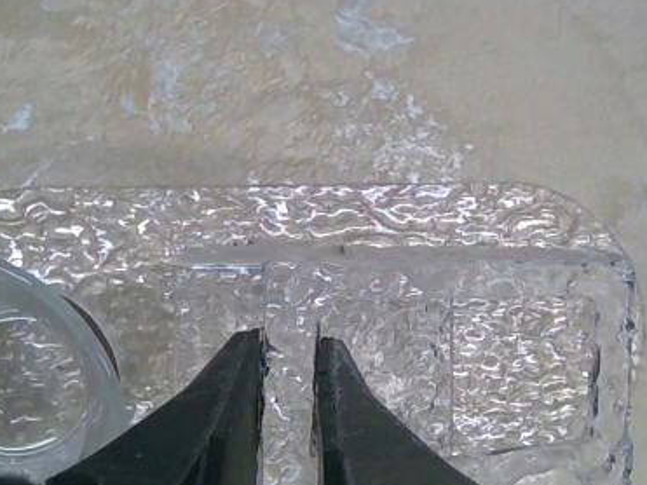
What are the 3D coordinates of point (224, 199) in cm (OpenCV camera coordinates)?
(-3.7, -1.6, 25.4)

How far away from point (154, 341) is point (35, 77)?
0.104m

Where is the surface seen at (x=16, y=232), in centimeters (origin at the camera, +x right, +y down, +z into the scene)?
(-10.8, -0.3, 23.9)

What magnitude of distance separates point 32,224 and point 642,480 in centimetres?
26.4

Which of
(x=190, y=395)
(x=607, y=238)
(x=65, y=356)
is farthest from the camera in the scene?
(x=607, y=238)

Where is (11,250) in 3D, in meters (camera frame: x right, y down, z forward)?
(-0.109, 0.003, 0.238)

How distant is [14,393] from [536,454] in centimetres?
20.3

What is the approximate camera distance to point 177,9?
25.5 cm

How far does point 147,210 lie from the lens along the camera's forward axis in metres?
0.248

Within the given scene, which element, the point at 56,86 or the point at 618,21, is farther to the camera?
the point at 618,21

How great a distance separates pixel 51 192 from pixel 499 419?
0.195m

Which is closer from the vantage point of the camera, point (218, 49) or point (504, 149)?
point (218, 49)

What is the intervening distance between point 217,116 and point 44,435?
12.9cm

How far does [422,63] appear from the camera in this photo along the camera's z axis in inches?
10.76

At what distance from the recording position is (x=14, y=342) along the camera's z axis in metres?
0.236

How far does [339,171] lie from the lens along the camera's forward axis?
10.40 inches

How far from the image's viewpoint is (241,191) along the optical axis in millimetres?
255

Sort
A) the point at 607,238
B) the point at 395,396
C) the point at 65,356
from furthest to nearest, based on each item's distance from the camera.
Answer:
the point at 607,238
the point at 395,396
the point at 65,356

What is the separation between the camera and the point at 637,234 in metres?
0.289

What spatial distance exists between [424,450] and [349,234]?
180 mm

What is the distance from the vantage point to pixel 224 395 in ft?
0.341

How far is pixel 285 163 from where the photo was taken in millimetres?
260
